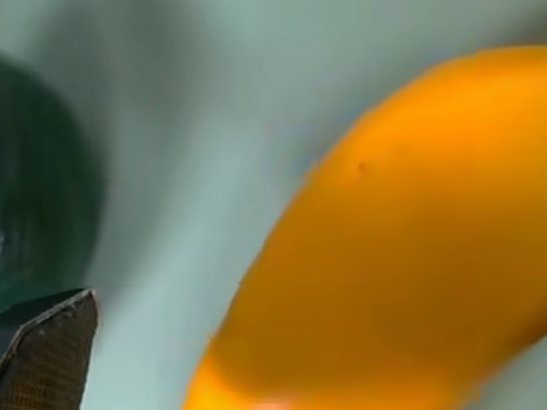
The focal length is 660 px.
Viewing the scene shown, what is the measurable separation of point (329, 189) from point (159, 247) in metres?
0.07

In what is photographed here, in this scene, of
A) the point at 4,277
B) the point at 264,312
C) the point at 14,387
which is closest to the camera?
the point at 14,387

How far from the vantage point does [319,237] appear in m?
0.09

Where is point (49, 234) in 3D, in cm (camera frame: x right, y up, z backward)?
(-4.3, -0.6, -12.6)

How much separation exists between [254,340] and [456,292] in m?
0.03

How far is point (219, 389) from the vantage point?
92 millimetres

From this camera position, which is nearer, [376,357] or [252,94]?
[376,357]

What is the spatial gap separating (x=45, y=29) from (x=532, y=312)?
123mm

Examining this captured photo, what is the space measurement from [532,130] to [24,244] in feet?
0.30

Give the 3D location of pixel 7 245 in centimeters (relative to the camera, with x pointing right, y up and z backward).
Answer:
(-4.9, -0.8, -11.9)

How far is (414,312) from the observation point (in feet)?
0.27

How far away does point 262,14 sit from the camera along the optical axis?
12.6 centimetres

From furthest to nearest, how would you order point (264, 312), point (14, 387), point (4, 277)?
1. point (4, 277)
2. point (264, 312)
3. point (14, 387)

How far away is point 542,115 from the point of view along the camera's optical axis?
0.07 m

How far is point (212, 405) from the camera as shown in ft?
0.30

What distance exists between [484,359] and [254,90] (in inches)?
2.69

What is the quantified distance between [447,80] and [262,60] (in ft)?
0.17

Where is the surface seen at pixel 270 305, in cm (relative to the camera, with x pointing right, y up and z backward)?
(0.0, -1.4, -9.0)

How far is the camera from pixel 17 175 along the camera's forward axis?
0.398 feet

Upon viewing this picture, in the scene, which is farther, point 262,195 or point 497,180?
point 262,195

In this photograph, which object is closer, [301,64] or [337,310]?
[337,310]

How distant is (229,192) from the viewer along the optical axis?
0.436 ft

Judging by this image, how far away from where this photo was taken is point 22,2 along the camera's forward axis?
15.6 centimetres
